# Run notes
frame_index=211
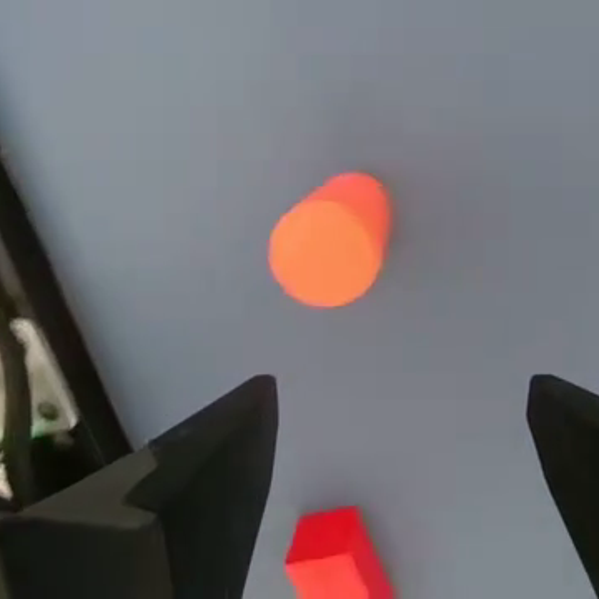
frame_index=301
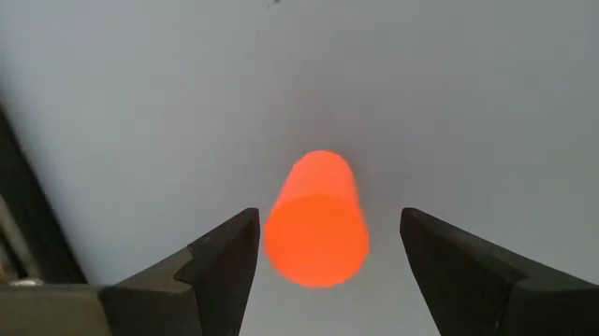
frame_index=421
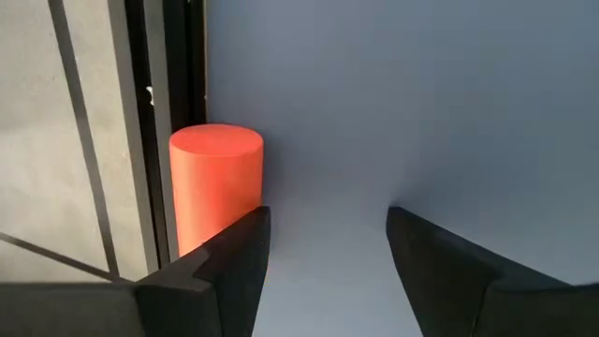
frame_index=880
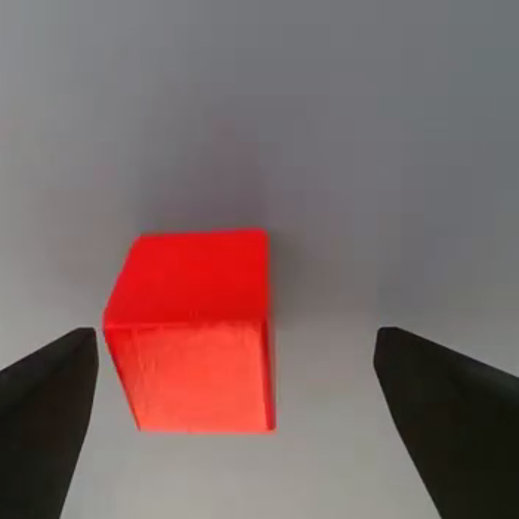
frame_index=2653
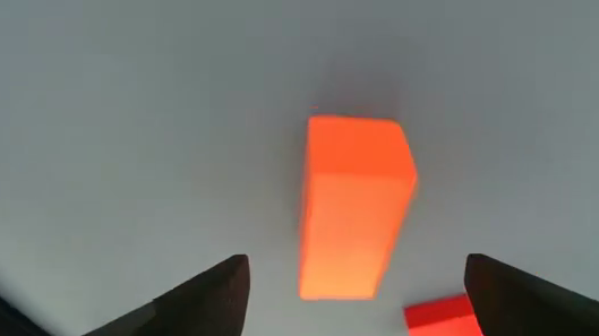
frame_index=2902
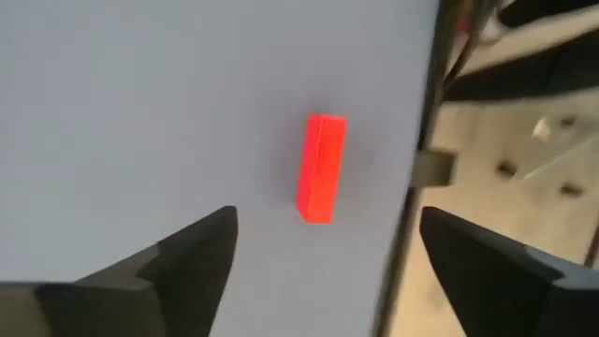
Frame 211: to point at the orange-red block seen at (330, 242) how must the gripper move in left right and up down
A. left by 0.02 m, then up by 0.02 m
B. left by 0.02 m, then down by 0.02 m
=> A. left by 0.02 m, then up by 0.02 m
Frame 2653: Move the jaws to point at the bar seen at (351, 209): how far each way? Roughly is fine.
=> left by 0.00 m, then up by 0.02 m
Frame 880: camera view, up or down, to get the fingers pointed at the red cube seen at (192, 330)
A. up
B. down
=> A. up
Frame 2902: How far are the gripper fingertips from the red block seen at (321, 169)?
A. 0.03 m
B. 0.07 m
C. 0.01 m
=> B. 0.07 m
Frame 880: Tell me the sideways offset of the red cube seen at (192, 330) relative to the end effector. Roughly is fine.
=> left by 0.01 m
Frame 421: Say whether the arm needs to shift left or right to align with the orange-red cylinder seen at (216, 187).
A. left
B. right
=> A. left
